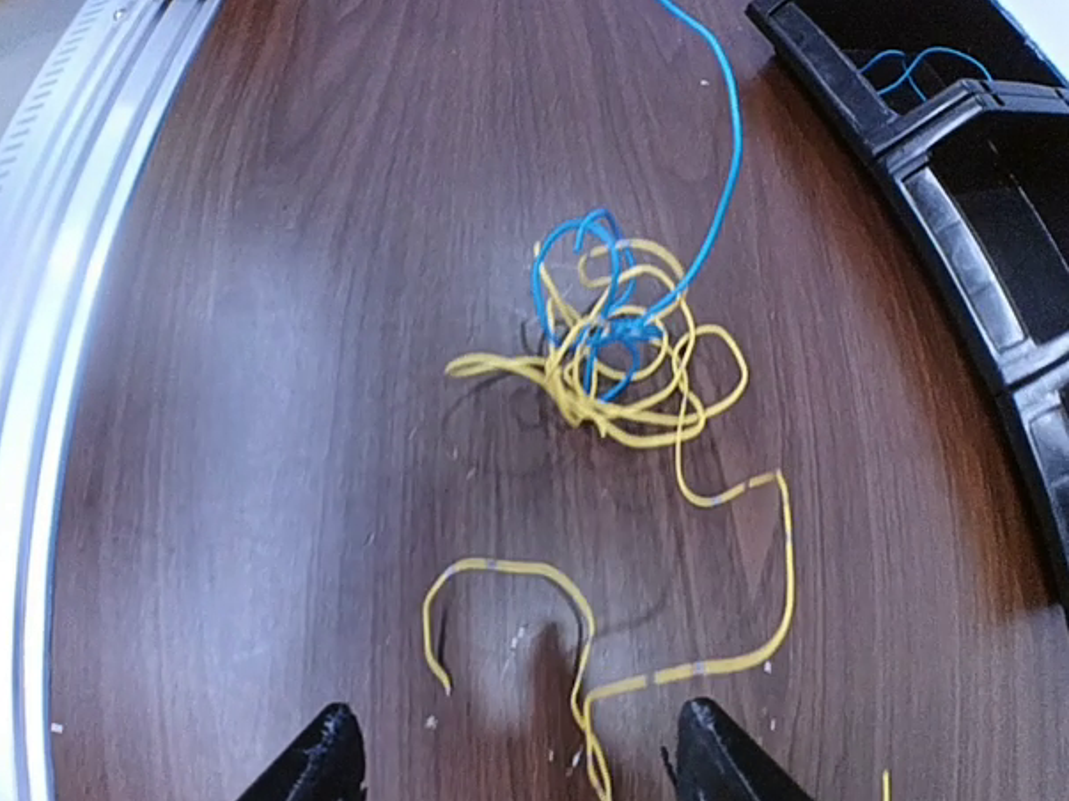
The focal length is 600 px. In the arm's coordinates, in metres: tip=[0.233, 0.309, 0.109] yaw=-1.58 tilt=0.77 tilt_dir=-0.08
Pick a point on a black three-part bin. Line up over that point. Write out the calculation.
Black three-part bin: at (965, 151)
Going straight down, the gripper lands at: (499, 684)
Offset right in the picture: about 0.230 m
Offset up in the picture: about 0.215 m
Picture right, in the arm's axes = (cos(yaw), sin(yaw)) = (cos(-1.58), sin(-1.58)) = (-0.009, -1.000)
Picture up, in the arm's axes = (-sin(yaw), cos(yaw)) = (1.000, -0.009)
Move = offset right * picture right + offset up * picture up = 0.230 * (-0.009, -1.000) + 0.215 * (1.000, -0.009) = (0.213, -0.232) m
Goal = tip + move = (0.233, 0.309) + (0.213, -0.232) = (0.446, 0.077) m
Distance to move = sqrt(0.213^2 + (-0.232)^2) = 0.315 m
Lined up before moving (within 0.02 m)? 0.315 >= 0.02, so no
